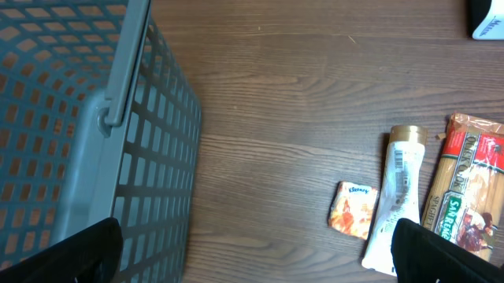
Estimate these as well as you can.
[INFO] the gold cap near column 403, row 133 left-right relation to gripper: right
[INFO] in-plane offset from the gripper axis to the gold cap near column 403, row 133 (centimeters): right by 21.6 / down by 7.7
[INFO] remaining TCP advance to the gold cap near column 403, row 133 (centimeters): 26.4
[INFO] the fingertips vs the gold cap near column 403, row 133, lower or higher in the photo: lower
